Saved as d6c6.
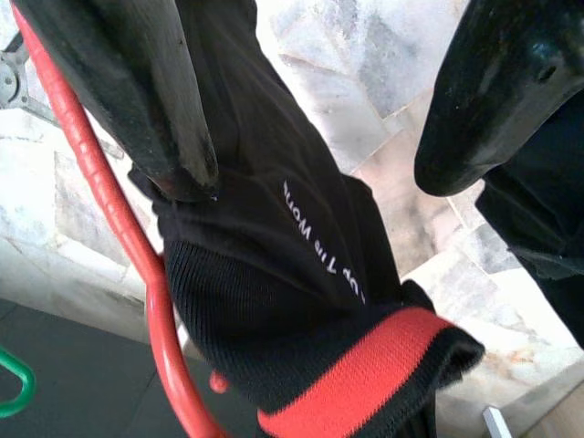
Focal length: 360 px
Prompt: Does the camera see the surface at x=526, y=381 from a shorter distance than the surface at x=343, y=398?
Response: no

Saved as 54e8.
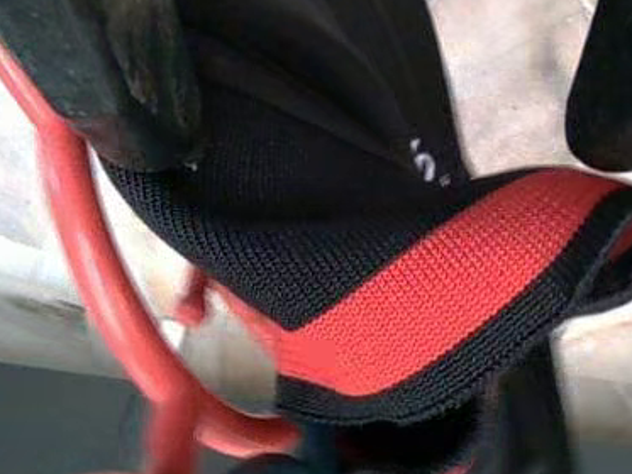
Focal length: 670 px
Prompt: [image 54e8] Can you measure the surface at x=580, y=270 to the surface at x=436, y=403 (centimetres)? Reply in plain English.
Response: My estimate is 2.5 centimeters.

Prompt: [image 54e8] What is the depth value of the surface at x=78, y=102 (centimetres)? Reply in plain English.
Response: The camera is 7.5 centimeters from the surface at x=78, y=102.

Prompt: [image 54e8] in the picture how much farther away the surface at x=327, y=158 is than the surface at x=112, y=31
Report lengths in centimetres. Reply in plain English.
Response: 4.0 centimeters more distance.

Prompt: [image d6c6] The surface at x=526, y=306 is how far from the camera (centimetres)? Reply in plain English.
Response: About 96.0 centimeters.

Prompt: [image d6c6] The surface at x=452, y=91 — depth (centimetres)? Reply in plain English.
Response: That's 7.2 centimeters.

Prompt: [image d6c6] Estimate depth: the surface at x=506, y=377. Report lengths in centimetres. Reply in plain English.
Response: It's roughly 108.2 centimeters from the lens.

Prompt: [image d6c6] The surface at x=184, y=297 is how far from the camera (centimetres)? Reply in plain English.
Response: Looks like 9.7 centimeters.

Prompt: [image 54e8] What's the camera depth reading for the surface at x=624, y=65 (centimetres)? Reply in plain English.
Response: It's roughly 8.4 centimeters from the lens.

